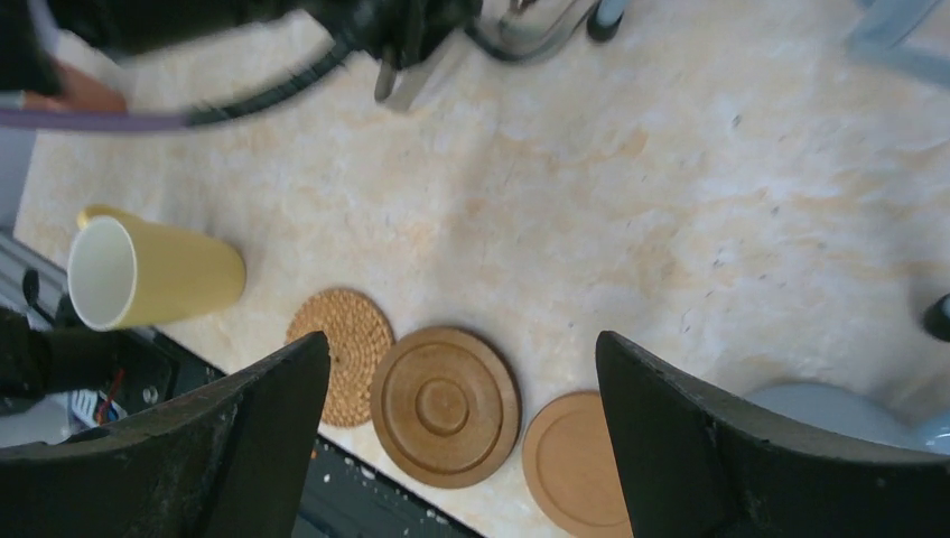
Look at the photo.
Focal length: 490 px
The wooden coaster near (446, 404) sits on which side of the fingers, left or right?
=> Should be left.
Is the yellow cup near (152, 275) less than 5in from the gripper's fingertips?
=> no
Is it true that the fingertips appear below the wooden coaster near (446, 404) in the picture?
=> No.
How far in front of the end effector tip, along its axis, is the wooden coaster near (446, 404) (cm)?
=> Roughly 6.6cm.
